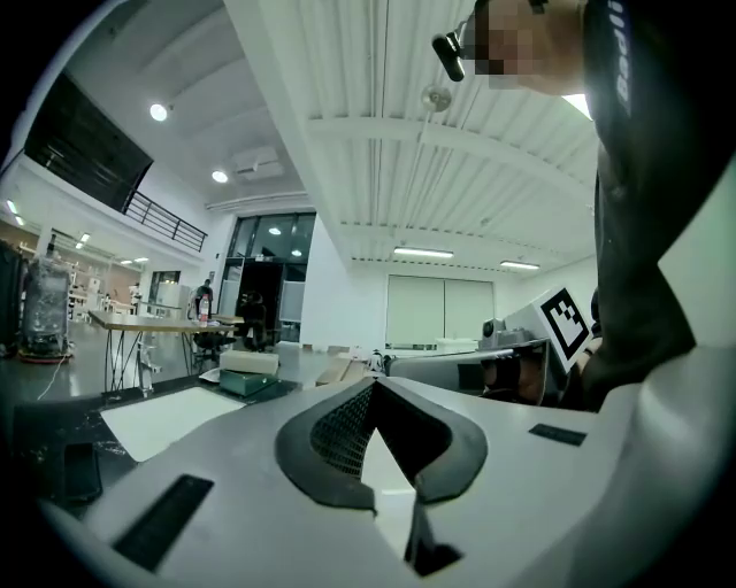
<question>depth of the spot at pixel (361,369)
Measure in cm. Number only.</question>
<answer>370.1</answer>
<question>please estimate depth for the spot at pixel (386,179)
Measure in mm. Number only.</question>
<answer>1897</answer>
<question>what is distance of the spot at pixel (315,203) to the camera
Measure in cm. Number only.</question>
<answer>206.1</answer>
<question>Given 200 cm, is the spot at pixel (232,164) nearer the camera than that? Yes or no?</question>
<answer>no</answer>
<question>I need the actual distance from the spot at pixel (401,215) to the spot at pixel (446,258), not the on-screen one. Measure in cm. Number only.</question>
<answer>230.8</answer>
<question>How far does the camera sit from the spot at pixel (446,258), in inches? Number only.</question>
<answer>170.6</answer>
